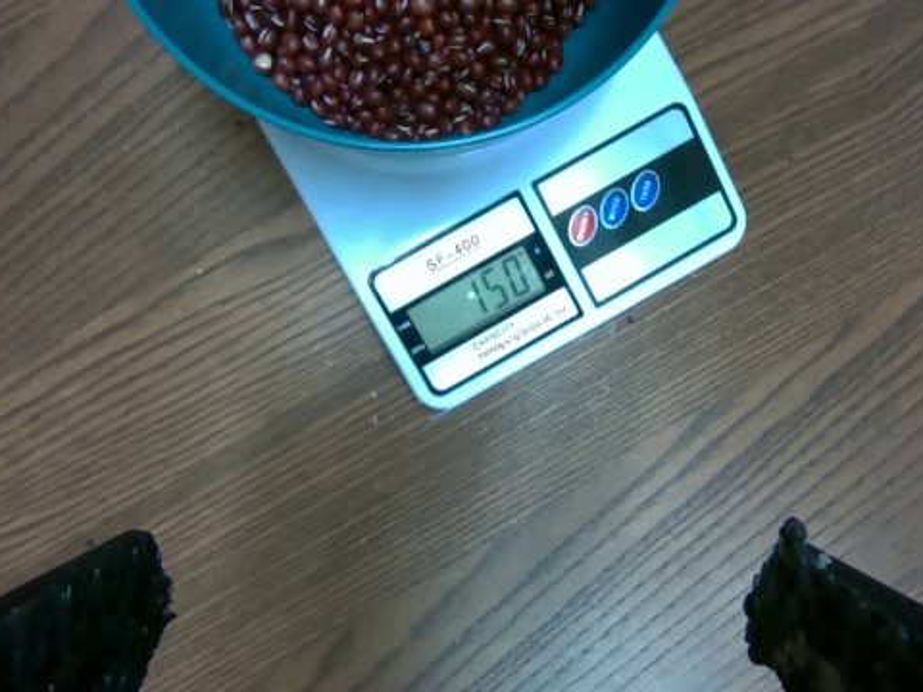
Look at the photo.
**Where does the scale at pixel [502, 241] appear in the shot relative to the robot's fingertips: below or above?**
In the shot, the scale at pixel [502, 241] is above the robot's fingertips.

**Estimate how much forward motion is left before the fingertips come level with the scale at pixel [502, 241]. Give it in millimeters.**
164 millimeters.

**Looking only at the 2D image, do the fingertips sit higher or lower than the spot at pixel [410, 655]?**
The fingertips are higher in the 2D image.

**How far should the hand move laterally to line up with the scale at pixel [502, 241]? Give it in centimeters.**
Roughly 1 centimeter to the right for the scale at pixel [502, 241].

